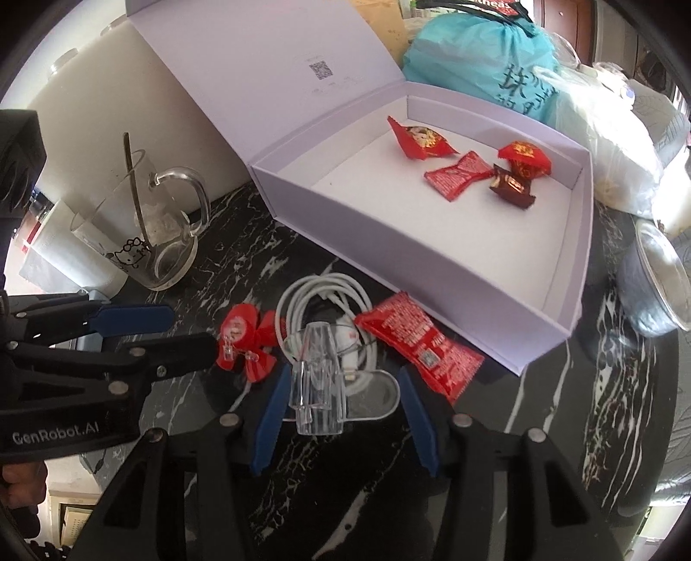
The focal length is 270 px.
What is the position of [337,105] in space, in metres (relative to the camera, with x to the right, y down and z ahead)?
(-0.006, -0.176, 0.214)

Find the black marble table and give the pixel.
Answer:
[242, 268]

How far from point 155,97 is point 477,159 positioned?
0.303 meters

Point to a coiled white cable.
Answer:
[324,311]

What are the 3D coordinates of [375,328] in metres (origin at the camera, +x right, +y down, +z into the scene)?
(0.017, 0.022, 0.142)

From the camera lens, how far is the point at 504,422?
0.115 meters

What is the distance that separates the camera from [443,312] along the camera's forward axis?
0.489 ft

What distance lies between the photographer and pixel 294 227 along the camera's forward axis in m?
0.212

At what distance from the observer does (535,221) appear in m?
0.192

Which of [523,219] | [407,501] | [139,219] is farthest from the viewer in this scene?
[523,219]

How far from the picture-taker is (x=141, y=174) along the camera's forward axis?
0.140 meters

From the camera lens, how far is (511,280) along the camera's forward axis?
0.543 ft

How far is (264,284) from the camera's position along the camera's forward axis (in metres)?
0.192

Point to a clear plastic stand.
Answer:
(333,384)

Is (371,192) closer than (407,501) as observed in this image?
No

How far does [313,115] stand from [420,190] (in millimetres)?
119

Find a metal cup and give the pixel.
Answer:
[661, 281]

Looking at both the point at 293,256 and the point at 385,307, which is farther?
the point at 293,256

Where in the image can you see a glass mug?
(143, 233)

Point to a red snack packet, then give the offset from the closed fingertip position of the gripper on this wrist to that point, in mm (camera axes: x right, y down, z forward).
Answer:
(423, 345), offset (42, -5, 7)

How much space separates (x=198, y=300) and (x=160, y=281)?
0.126 feet

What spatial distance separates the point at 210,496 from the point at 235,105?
8.97 inches

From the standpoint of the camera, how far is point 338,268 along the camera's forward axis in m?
0.188
